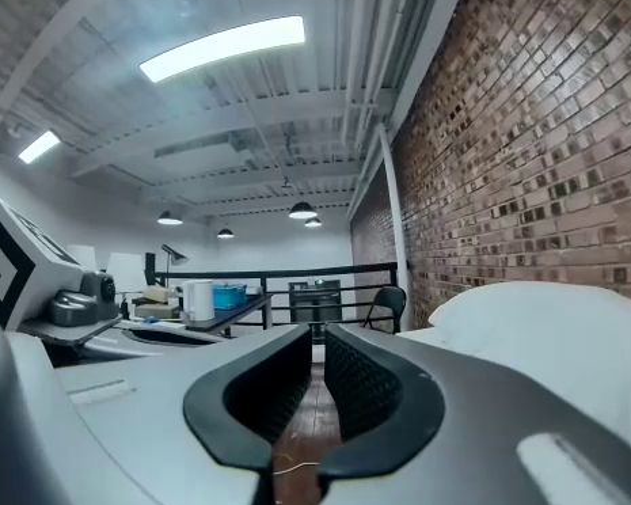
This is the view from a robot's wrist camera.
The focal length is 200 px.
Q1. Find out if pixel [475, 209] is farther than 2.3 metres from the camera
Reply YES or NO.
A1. NO

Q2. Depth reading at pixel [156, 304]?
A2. 1.16 metres

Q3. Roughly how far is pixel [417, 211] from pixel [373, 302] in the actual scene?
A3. 0.96 metres

